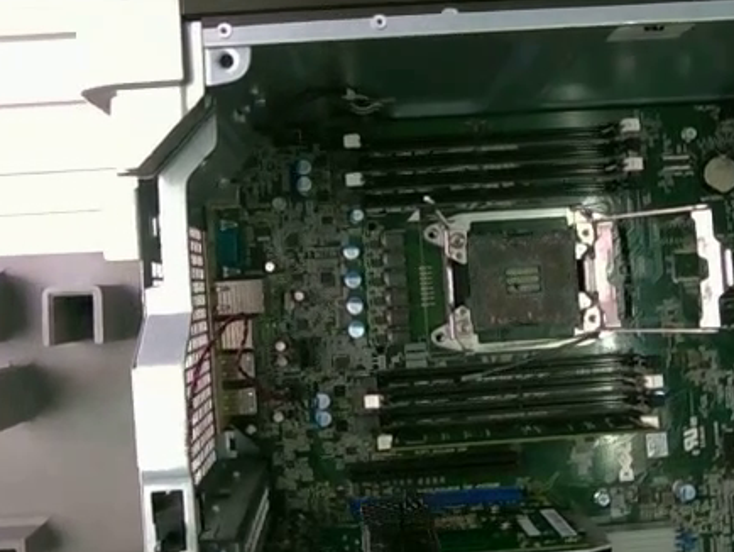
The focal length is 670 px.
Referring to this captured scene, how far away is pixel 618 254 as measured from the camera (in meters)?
0.37

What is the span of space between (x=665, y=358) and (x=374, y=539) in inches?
11.06

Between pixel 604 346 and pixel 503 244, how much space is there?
78 mm

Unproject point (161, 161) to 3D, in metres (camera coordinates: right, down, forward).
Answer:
(-0.069, -0.039, 0.225)

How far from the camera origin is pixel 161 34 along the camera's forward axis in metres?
0.21

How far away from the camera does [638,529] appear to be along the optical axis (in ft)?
1.19

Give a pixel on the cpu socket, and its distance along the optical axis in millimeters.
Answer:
[513, 278], 364 millimeters

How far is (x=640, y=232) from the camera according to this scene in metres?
0.37

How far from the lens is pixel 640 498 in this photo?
367 millimetres

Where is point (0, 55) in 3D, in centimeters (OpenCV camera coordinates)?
(-21.0, -12.7, 37.7)

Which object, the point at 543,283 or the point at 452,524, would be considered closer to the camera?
the point at 452,524

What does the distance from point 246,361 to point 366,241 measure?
0.09 metres

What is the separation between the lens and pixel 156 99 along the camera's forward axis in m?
0.21

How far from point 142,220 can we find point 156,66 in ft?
0.17

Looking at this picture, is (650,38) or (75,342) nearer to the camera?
(650,38)

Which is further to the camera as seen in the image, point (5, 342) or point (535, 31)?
point (5, 342)

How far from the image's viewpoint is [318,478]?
36.0 centimetres

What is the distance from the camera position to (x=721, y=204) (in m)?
0.37
